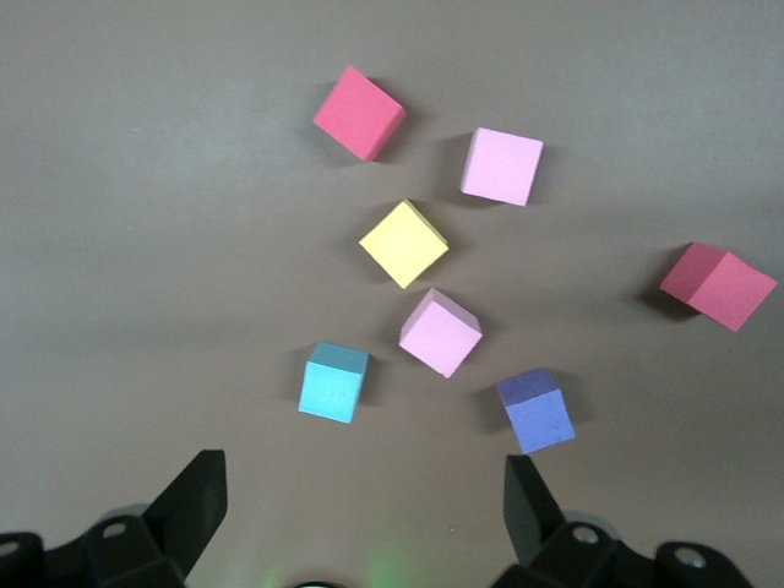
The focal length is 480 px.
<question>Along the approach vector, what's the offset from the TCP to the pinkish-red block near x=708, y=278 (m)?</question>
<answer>0.296m</answer>
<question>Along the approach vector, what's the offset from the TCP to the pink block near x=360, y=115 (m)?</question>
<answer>0.290m</answer>
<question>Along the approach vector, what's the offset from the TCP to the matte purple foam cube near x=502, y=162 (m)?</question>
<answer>0.286m</answer>
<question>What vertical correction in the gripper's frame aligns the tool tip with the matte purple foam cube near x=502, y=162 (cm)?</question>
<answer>Up: 16.3cm</answer>
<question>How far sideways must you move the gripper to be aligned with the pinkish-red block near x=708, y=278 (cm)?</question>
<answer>Right: 31.1cm</answer>
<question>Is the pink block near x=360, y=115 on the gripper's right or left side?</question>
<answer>Left</answer>
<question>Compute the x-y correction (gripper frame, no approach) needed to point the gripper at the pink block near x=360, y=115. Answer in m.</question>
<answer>Left: 0.022m, up: 0.206m</answer>
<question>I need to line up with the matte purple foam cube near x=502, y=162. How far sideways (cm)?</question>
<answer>Right: 10.8cm</answer>
